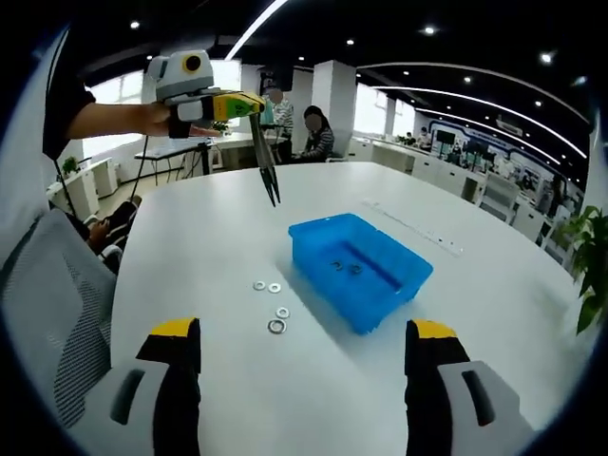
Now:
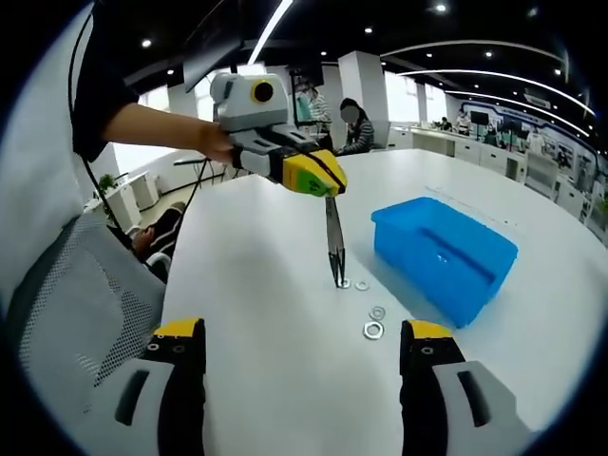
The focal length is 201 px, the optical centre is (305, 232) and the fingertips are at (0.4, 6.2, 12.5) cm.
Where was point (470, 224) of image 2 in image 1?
[387, 242]
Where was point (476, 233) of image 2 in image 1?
[392, 250]
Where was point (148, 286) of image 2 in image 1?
[102, 277]
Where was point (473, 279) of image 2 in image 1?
[383, 291]
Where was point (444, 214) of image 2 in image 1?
[363, 230]
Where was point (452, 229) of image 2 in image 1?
[370, 245]
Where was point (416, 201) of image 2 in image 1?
[339, 217]
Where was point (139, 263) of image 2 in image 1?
[94, 255]
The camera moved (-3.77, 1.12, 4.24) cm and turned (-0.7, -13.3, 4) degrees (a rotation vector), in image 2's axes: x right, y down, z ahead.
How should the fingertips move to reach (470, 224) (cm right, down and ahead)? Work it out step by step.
Match in image 1: (387, 242)
Lens distortion: too large to triangulate
Estimated depth ≈ 19.6 cm
Right of the camera ≈ 21.6 cm
Down from the camera ≈ -1.0 cm
Offset = (right, down, depth) - fingertips = (21.6, -1.0, 19.6) - (0.4, 6.2, 12.5) = (21.2, -7.2, 7.1) cm
Between the fingers? no
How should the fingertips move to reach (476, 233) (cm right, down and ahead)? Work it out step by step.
Match in image 1: (392, 250)
Lens distortion: too large to triangulate
Estimated depth ≈ 18.8 cm
Right of the camera ≈ 22.0 cm
Down from the camera ≈ 0.1 cm
Offset = (right, down, depth) - fingertips = (22.0, 0.1, 18.8) - (0.4, 6.2, 12.5) = (21.6, -6.1, 6.3) cm
Between the fingers? no
